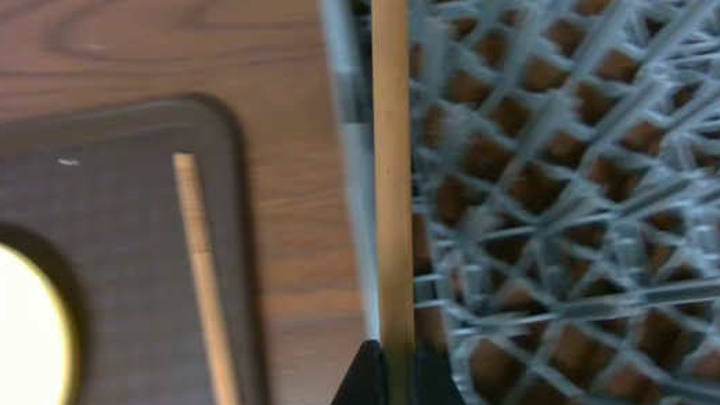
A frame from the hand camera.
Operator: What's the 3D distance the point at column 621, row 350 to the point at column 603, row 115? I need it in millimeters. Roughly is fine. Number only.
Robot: 153
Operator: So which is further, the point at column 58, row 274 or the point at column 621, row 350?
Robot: point at column 58, row 274
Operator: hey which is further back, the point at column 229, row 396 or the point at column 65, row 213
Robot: point at column 65, row 213
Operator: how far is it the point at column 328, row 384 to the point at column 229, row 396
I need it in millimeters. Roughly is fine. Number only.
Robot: 62
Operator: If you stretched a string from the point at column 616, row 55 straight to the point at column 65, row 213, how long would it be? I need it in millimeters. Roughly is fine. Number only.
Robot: 398
